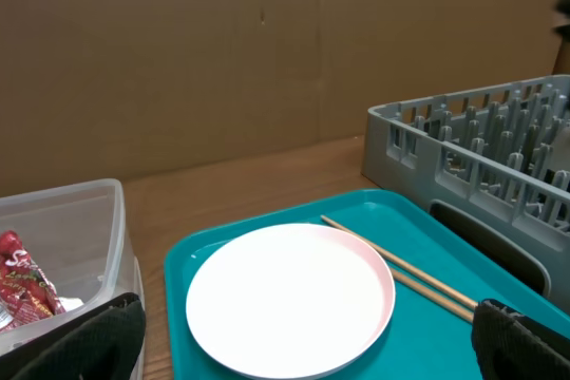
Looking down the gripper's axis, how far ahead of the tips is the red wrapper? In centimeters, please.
Around 11.3 cm.

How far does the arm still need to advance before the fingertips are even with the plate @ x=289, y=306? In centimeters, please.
Around 16.2 cm.

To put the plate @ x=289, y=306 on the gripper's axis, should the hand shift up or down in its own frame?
Down.

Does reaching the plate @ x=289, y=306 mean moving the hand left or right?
Left.

